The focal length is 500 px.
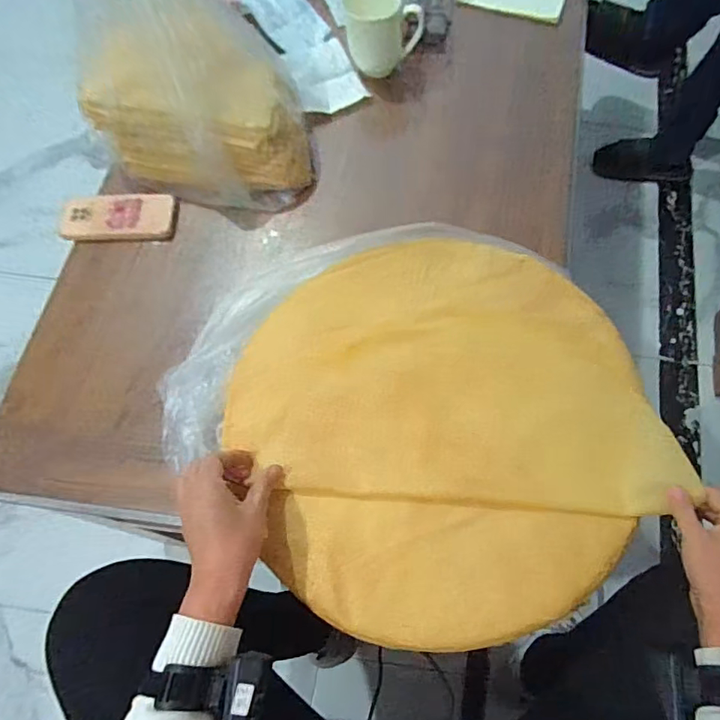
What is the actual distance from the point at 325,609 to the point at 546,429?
0.335 m

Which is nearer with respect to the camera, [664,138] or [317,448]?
[317,448]

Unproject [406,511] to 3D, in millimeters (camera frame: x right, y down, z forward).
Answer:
(54, 175, 549)

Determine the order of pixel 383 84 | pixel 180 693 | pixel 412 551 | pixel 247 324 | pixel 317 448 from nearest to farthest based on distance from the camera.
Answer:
pixel 180 693, pixel 412 551, pixel 317 448, pixel 247 324, pixel 383 84

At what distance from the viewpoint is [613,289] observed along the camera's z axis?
1349 mm

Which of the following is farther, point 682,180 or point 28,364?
point 682,180

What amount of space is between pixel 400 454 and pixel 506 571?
18.2cm

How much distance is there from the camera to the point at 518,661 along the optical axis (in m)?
0.828

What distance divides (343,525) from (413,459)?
0.110 metres

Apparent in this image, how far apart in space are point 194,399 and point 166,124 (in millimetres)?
415

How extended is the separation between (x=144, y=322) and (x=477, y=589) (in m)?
0.603

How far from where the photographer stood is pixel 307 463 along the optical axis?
1.971 ft

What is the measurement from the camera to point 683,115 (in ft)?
4.517

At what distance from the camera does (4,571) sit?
3.920ft

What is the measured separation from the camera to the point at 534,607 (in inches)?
19.52

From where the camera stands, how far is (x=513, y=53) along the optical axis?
982mm

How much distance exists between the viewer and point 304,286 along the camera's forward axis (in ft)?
2.396

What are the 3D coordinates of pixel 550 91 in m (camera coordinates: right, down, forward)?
(0.339, -0.453, 0.915)

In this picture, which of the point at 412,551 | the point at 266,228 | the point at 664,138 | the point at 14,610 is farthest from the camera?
the point at 664,138

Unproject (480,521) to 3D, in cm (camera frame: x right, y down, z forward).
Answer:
(13.9, 18.8, 54.1)

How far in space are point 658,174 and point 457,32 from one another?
0.766 metres

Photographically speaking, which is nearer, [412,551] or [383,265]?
[412,551]

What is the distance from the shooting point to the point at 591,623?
65.5cm
